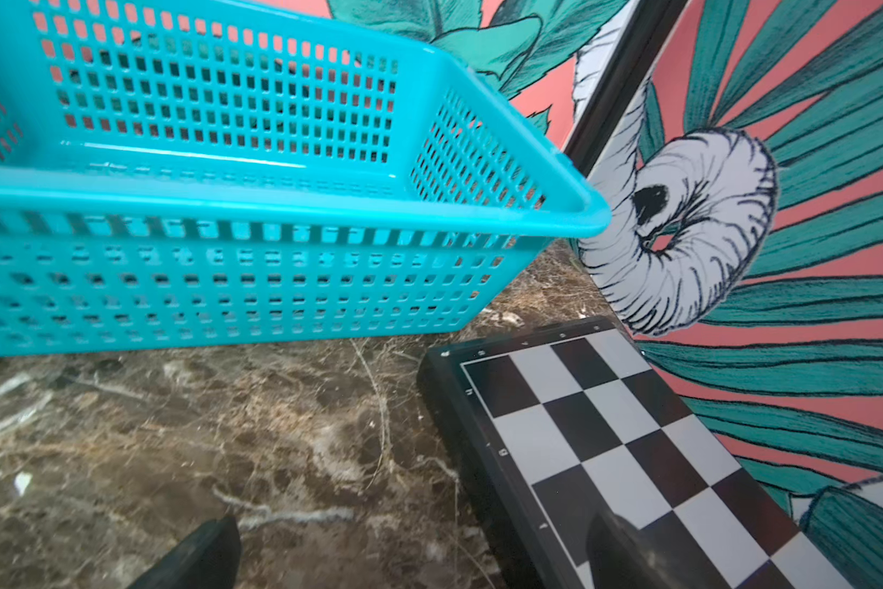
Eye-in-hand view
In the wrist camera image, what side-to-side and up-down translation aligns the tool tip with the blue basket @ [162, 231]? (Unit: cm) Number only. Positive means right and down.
(-8.6, -6.0)
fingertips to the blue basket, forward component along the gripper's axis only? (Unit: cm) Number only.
6.4
